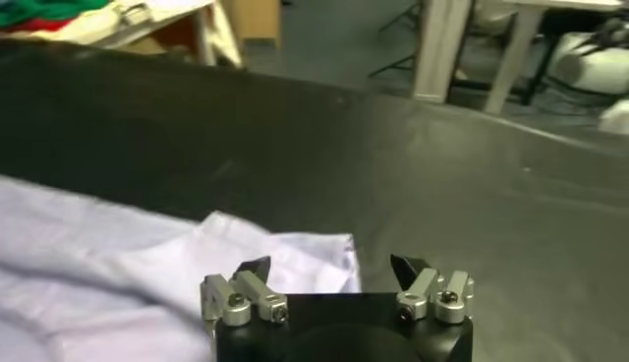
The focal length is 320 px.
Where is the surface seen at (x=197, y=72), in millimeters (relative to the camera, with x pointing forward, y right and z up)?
(603, -223, 213)

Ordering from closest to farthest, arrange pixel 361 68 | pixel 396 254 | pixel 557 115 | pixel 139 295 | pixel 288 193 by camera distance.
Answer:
pixel 139 295 < pixel 396 254 < pixel 288 193 < pixel 557 115 < pixel 361 68

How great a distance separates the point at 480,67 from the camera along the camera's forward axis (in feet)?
8.154

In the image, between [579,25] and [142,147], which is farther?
[579,25]

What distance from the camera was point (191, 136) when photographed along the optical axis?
459mm

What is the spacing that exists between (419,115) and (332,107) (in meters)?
0.135

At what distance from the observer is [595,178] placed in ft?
1.316

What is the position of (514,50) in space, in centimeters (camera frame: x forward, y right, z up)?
(119.9, 74.3, 50.7)

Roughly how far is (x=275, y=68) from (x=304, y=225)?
2297mm

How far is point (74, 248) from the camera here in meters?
0.304

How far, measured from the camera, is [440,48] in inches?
43.37

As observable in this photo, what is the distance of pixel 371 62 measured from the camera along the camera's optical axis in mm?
2517

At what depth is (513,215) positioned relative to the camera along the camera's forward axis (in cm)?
35.7

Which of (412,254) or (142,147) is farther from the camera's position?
(142,147)

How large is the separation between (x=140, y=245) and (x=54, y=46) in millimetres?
648

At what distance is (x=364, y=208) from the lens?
0.364 m

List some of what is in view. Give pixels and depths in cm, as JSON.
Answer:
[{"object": "cloth", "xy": [118, 256], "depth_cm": 29.1}]

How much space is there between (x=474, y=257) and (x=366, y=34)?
3018mm
